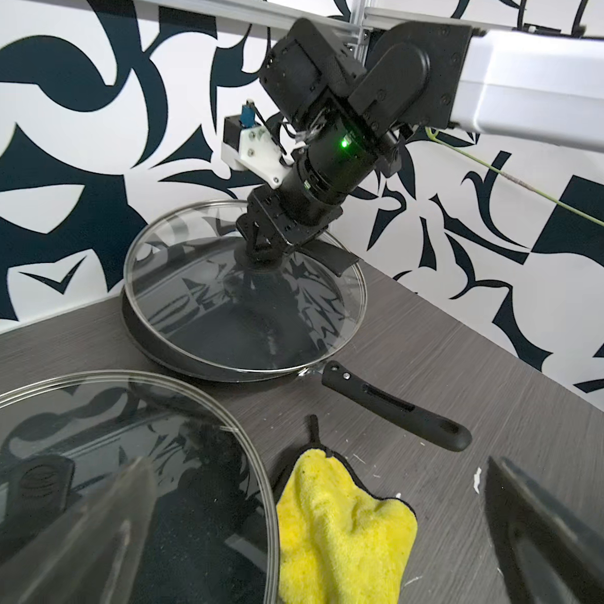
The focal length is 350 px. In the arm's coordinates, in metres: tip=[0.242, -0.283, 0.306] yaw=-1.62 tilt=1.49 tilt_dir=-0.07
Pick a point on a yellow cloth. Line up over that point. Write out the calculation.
Yellow cloth: pixel (348, 536)
Going straight down, the gripper lands: below the image
Offset right in the image: about 0.077 m
Offset up in the image: about 0.100 m
Image right, in the arm's axes = (cos(yaw), sin(yaw)) = (cos(-1.62), sin(-1.62)) = (-0.049, -0.999)
Image up, in the arm's axes = (-sin(yaw), cos(yaw)) = (0.999, -0.049)
Move = offset right * image right + offset up * image up = 0.077 * (-0.049, -0.999) + 0.100 * (0.999, -0.049) = (0.096, -0.082) m
Target = tip + move = (0.242, -0.283) + (0.096, -0.082) = (0.338, -0.365) m
Length of the move = sqrt(0.096^2 + (-0.082)^2) = 0.126 m
Lined up before the move (within 0.02 m)? 0.126 >= 0.02, so no
